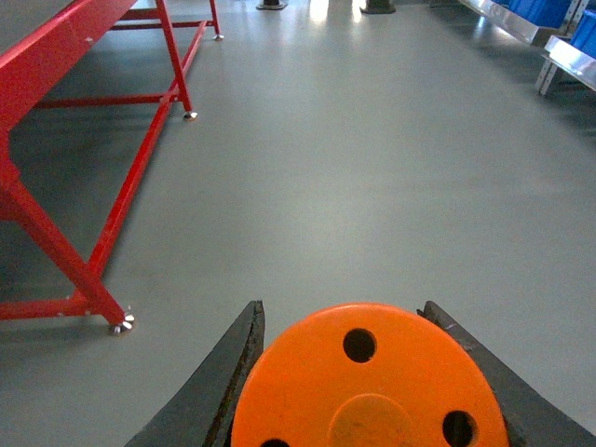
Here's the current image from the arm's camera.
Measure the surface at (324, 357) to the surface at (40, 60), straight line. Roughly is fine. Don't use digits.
Forty-three inches.

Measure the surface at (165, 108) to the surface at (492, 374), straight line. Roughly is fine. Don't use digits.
Eighty-eight inches.

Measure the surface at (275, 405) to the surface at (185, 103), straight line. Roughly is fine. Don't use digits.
Ninety-three inches.

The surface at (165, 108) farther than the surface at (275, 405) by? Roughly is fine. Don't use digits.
Seventy-seven inches.

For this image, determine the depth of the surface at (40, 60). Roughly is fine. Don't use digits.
Thirty-four inches.

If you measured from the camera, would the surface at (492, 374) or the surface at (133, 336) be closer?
The surface at (492, 374).

